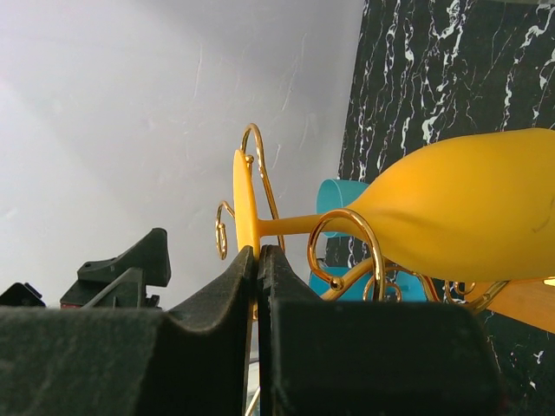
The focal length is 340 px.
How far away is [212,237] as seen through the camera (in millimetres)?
790

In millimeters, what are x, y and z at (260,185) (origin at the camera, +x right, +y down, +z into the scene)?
(-40, -58, 781)

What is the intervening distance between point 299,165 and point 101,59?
0.445 metres

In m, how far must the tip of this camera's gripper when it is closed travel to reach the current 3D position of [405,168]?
0.081

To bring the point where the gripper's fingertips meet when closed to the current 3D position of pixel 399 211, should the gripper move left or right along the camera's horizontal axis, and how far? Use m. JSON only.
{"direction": "right", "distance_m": 0.065}

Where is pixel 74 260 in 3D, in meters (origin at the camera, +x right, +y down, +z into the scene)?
(-0.427, 0.103, 0.708)

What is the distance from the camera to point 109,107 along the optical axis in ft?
2.090

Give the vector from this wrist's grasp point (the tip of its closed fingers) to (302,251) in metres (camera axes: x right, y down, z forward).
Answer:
(0.070, 0.088, 0.733)

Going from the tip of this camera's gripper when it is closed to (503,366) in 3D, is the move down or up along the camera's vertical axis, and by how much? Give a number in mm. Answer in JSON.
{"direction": "down", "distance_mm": 169}

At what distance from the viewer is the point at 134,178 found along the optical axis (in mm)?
694

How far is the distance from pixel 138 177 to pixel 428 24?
59.0cm

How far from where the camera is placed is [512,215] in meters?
0.139

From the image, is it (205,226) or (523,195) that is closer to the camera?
(523,195)

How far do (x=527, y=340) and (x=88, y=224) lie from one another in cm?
74.8

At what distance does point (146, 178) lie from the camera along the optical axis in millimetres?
701

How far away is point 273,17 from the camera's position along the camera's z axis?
0.676m

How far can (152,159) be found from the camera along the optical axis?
27.24 inches

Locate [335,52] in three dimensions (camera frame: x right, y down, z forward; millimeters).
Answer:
(124, -344, 735)

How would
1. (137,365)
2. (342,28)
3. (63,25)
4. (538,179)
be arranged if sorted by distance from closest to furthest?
1. (137,365)
2. (538,179)
3. (63,25)
4. (342,28)

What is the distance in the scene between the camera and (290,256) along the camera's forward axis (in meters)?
0.876

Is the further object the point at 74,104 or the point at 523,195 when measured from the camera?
the point at 74,104

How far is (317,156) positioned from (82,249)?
55.1cm

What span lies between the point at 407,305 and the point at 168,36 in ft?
2.350

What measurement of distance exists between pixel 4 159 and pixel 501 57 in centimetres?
79.9

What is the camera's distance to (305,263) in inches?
35.39

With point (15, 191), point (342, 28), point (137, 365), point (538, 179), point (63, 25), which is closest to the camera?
point (137, 365)
